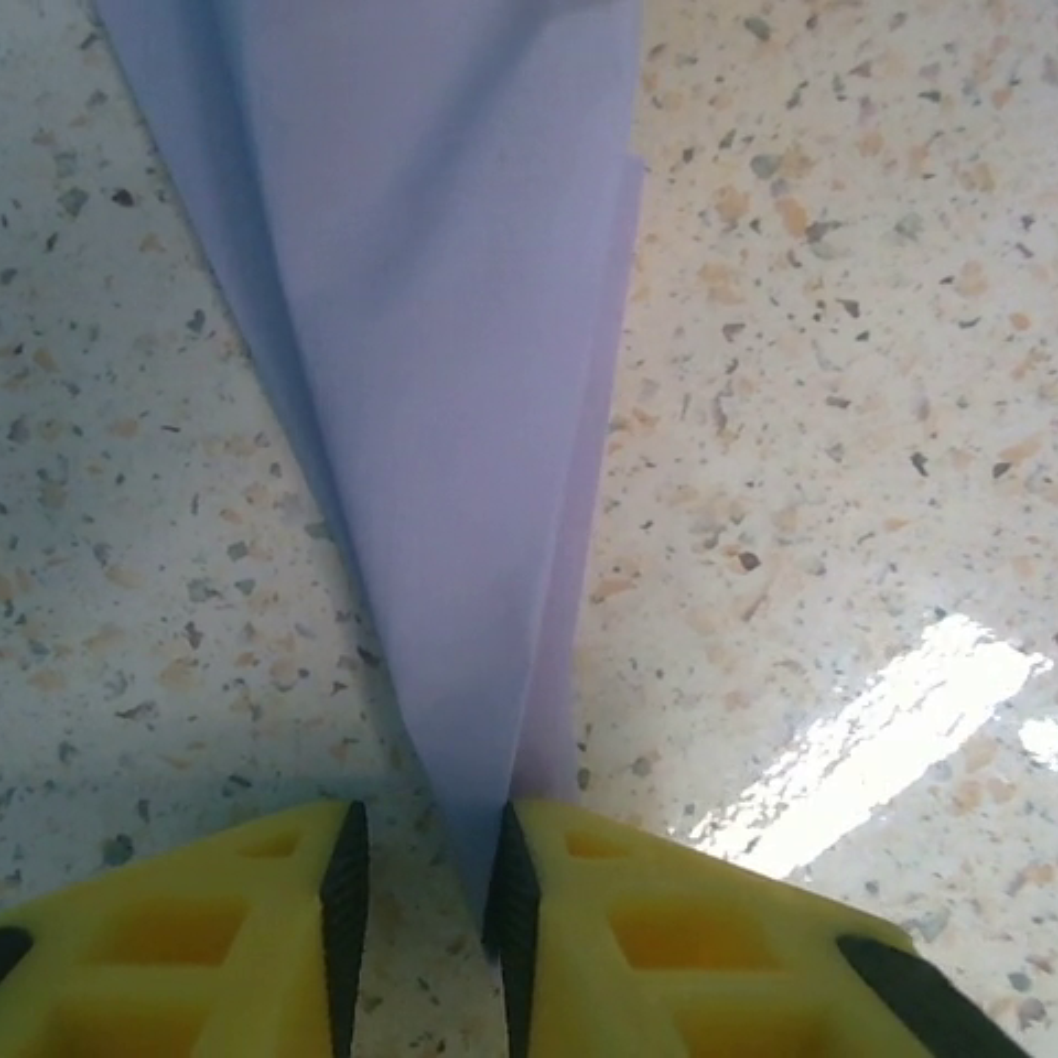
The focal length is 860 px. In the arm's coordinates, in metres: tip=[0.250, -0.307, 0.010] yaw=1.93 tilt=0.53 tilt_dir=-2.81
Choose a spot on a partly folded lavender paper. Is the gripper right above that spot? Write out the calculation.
Partly folded lavender paper: pixel (419, 331)
Spot straight below the gripper: (430, 838)
Gap right in the picture ≈ -0.001 m
Gap up in the picture ≈ 0.056 m
Picture right, in the arm's axes = (cos(yaw), sin(yaw)) = (cos(1.93), sin(1.93)) = (-0.352, 0.936)
Picture up, in the arm's axes = (-sin(yaw), cos(yaw)) = (-0.936, -0.352)
Move = gap right * picture right + gap up * picture up = -0.001 * (-0.352, 0.936) + 0.056 * (-0.936, -0.352) = (-0.052, -0.021) m
Target = tip + move = (0.250, -0.307) + (-0.052, -0.021) = (0.198, -0.328) m
Distance to move = sqrt((-0.052)^2 + (-0.021)^2) = 0.056 m
Lined up (within 0.02 m)? 0.056 >= 0.02, so no
